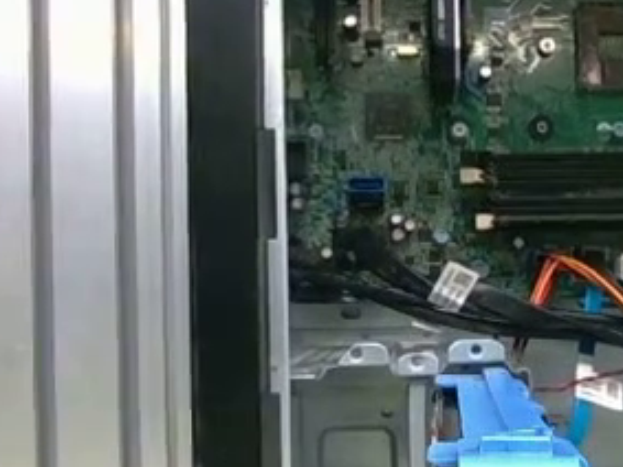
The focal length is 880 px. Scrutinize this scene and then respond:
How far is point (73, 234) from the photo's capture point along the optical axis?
1.447ft

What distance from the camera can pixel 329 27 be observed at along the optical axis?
0.409 metres

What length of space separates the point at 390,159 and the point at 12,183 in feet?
0.600

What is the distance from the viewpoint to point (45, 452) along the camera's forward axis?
43.6 centimetres

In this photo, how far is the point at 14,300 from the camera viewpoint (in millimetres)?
442

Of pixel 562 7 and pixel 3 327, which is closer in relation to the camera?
pixel 562 7

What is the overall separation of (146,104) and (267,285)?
21.2 centimetres

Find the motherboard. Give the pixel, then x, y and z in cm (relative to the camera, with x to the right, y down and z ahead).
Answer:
(588, 29), at (13.0, -9.6, 39.9)

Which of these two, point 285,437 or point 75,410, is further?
point 75,410

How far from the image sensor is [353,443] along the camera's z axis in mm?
413

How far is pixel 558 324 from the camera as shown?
1.089 ft

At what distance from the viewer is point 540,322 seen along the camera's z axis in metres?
0.333

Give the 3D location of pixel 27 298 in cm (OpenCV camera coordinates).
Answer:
(-13.4, 3.2, 44.1)

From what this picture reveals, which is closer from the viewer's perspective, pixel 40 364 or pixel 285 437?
pixel 285 437

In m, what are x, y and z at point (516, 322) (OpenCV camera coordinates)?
(0.080, 0.035, 0.335)

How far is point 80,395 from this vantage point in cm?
43.5

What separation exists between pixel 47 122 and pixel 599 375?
285mm

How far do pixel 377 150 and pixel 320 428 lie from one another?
13.3 centimetres
